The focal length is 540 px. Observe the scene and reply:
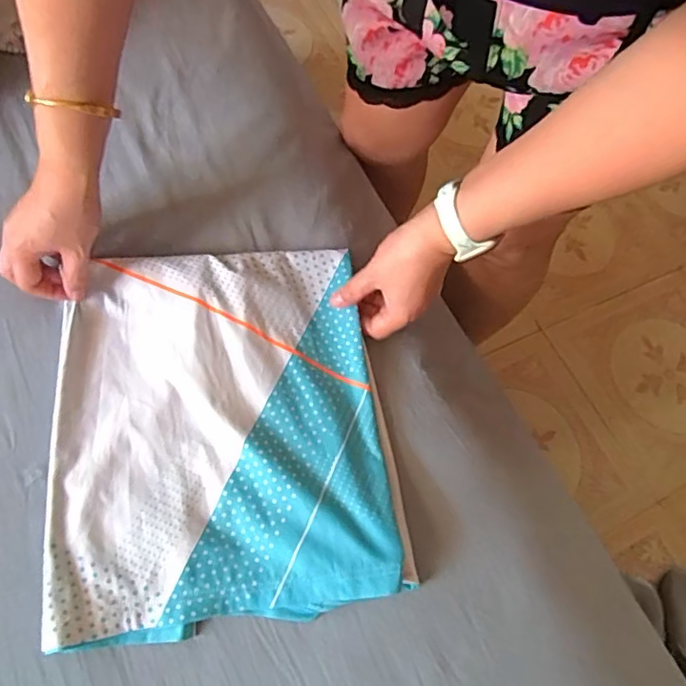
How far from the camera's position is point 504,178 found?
1.379 feet

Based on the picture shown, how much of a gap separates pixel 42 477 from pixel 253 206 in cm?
34.7

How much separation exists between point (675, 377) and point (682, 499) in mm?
257

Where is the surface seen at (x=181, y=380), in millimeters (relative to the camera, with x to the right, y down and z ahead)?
(-152, 35, 496)

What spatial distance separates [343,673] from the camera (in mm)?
429

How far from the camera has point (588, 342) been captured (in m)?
1.204

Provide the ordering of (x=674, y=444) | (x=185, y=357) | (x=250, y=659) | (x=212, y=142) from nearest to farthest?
(x=250, y=659)
(x=185, y=357)
(x=212, y=142)
(x=674, y=444)

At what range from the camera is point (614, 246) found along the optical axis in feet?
4.318

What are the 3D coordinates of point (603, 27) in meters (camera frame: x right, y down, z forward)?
(0.194, -0.236, 0.442)

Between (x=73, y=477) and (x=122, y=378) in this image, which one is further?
(x=122, y=378)

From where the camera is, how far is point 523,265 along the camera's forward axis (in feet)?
2.302

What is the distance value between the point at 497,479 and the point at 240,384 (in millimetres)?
260

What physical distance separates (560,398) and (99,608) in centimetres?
95.1

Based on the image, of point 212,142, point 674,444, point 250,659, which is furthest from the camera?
point 674,444

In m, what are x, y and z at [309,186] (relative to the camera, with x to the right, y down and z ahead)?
(-0.040, -0.176, 0.630)

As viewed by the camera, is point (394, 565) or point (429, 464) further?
point (429, 464)

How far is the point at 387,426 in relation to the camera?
518 mm

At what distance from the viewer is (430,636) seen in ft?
1.468

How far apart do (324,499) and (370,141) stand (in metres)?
0.452

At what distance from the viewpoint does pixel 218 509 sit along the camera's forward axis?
462 mm

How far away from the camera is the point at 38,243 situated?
1.473 ft

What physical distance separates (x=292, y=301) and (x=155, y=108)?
303 millimetres

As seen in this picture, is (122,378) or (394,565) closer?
(394,565)
